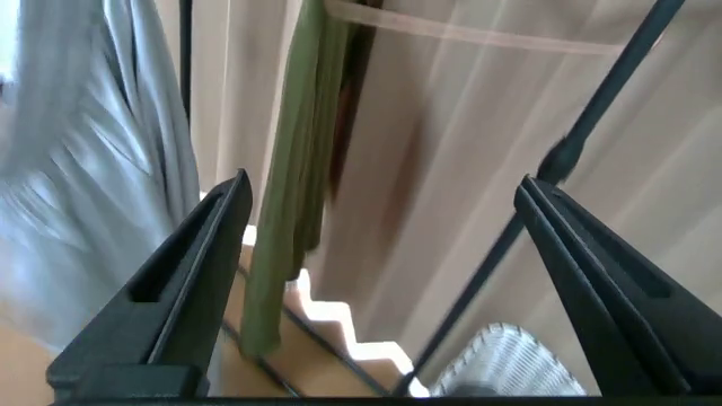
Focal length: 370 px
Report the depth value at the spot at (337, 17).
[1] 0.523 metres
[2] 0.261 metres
1

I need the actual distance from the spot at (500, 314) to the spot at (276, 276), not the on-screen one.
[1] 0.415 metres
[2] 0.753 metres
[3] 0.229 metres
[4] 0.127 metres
1

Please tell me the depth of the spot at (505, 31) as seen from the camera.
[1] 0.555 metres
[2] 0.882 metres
1

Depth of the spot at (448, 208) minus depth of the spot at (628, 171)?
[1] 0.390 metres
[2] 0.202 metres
2

